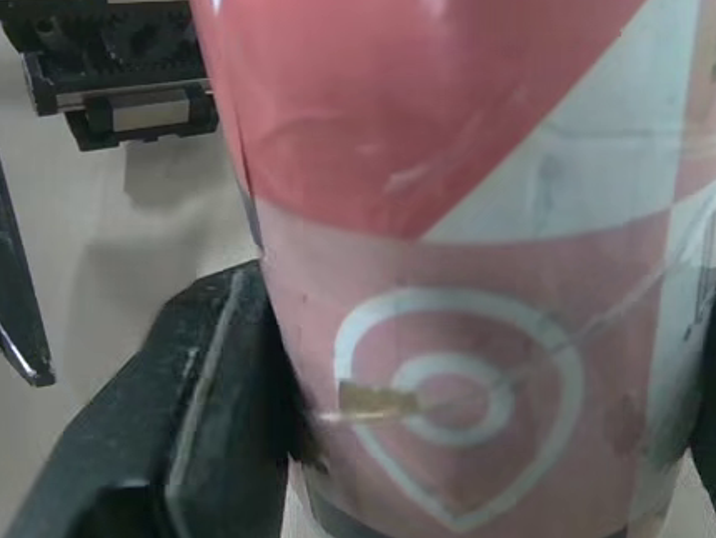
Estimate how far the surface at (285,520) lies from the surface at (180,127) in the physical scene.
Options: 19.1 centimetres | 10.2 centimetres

10.2 centimetres

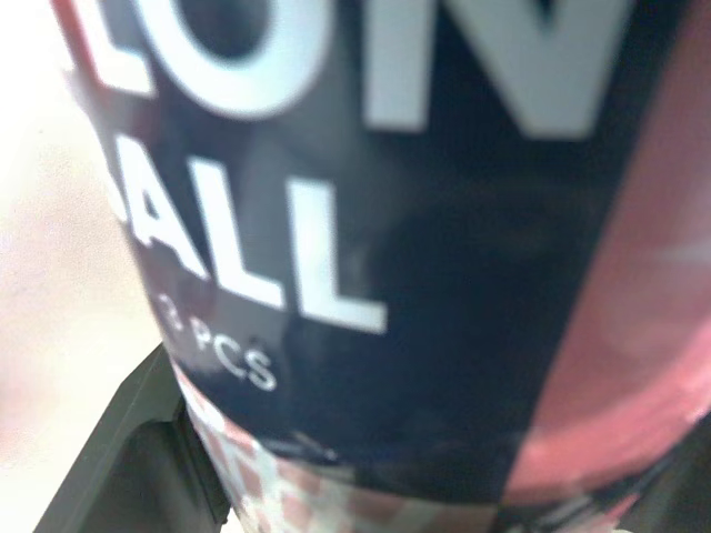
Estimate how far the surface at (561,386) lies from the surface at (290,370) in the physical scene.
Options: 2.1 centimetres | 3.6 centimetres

3.6 centimetres

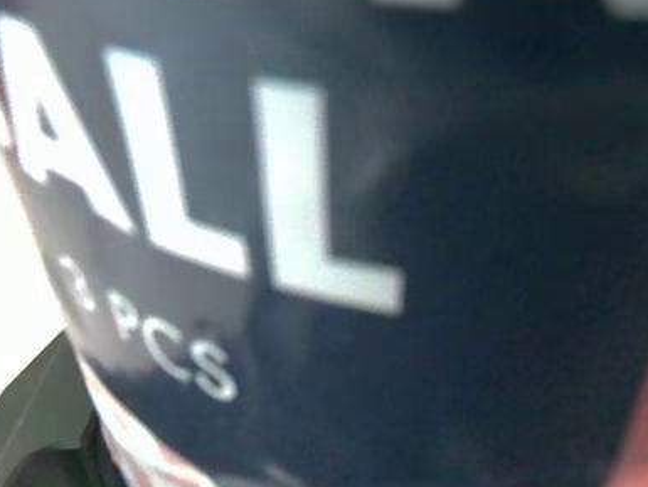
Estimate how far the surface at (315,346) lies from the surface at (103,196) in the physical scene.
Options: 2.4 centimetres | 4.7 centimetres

2.4 centimetres

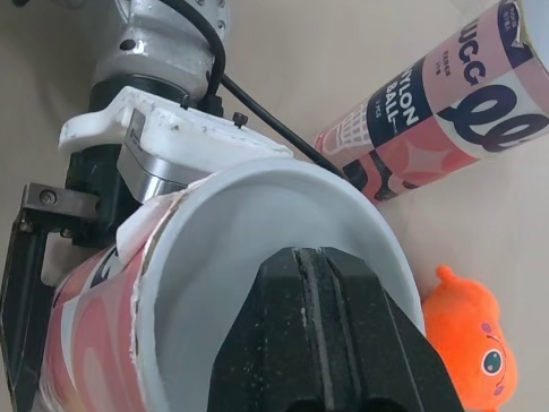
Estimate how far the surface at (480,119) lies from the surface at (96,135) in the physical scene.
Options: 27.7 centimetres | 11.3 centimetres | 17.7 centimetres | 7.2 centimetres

17.7 centimetres

